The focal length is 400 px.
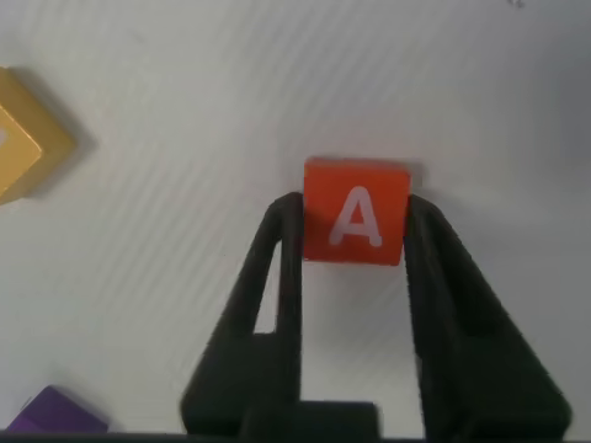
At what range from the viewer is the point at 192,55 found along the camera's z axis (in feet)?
0.396

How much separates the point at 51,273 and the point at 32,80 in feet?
0.214

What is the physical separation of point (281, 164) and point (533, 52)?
0.082 metres

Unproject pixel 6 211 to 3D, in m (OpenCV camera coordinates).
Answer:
(-0.098, -0.004, 0.141)

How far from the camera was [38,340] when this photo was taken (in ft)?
0.512

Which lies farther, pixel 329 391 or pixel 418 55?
pixel 329 391

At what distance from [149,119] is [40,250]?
0.063 meters

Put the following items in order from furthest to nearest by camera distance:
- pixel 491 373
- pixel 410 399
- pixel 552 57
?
pixel 410 399, pixel 552 57, pixel 491 373

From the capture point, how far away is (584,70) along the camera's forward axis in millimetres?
112

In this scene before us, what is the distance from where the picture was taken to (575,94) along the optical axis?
0.114 metres

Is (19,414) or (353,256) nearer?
(353,256)

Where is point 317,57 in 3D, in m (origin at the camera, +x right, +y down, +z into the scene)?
(0.007, -0.048, 0.118)

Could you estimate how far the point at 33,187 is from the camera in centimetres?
13.6

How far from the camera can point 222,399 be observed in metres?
0.068

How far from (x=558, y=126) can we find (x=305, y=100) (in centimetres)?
7.8

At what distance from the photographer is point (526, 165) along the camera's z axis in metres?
0.121

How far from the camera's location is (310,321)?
14.4cm

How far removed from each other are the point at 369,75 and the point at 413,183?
3.6 cm

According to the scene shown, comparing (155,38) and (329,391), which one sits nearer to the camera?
(155,38)

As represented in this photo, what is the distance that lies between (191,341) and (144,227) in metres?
0.046

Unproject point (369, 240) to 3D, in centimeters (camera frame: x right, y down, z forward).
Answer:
(2.2, 0.6, 11.7)

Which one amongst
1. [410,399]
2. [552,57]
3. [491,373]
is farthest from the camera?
[410,399]

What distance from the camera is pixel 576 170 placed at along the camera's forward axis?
12.0 cm
